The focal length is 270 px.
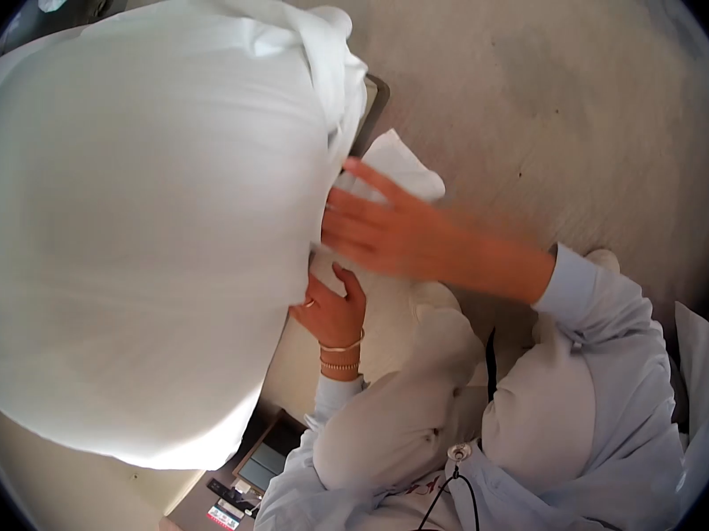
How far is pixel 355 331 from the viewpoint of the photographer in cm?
34.4

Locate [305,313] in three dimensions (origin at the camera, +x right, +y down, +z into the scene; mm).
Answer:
(-56, 55, 307)

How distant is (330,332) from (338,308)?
3.4 cm

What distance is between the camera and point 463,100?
367 millimetres

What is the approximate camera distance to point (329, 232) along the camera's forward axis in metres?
0.219

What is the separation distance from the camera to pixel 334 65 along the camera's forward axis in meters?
0.145

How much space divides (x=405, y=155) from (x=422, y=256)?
0.102 meters

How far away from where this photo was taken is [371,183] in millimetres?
201

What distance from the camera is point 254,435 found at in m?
1.185

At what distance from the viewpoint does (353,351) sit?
362mm

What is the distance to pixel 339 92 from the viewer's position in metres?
0.159

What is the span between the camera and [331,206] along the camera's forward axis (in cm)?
21.2

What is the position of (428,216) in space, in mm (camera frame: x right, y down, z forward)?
(61, -40, 214)

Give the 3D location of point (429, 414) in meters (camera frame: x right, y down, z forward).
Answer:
(0.098, 0.196, 0.307)
